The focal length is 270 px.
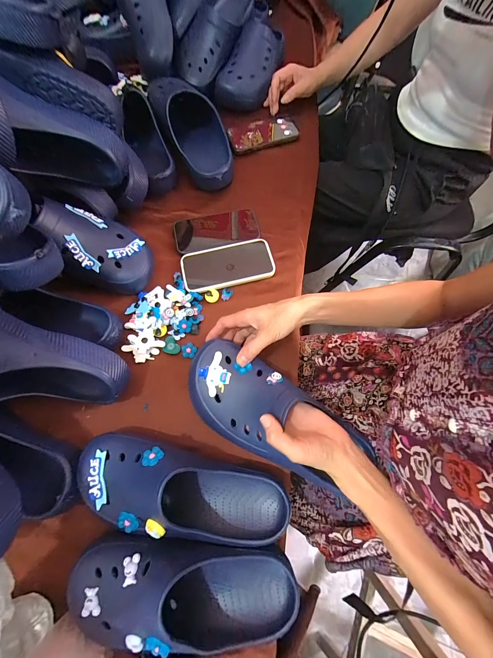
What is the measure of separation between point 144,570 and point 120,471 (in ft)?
0.34

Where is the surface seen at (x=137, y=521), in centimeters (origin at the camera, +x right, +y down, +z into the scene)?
(-13.0, 22.9, 31.5)

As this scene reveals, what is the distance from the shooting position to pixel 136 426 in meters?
0.41

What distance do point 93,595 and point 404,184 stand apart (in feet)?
3.10

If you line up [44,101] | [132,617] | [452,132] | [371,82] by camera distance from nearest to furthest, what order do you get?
[132,617], [44,101], [452,132], [371,82]

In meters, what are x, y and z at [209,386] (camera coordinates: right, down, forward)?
(-0.049, 0.076, 0.354)

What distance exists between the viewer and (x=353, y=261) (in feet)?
2.94

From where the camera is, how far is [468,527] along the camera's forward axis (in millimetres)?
201

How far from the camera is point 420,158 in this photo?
63.9cm

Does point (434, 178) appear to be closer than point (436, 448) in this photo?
No

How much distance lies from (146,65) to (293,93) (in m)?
0.35

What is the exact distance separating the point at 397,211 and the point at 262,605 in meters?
0.84

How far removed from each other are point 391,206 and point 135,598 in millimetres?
887

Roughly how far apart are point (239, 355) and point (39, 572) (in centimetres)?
38.4

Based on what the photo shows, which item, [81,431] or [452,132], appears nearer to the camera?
[81,431]

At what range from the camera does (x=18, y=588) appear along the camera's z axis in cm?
33.3

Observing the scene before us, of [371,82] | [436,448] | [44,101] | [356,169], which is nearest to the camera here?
[436,448]

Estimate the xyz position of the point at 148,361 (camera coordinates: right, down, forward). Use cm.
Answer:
(-16.2, 5.5, 43.9)

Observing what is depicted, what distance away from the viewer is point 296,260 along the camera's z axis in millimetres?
514

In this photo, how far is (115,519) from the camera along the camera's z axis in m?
0.32

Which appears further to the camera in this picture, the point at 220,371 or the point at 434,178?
the point at 434,178

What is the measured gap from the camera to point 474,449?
22.0 centimetres

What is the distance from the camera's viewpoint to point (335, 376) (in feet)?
1.60
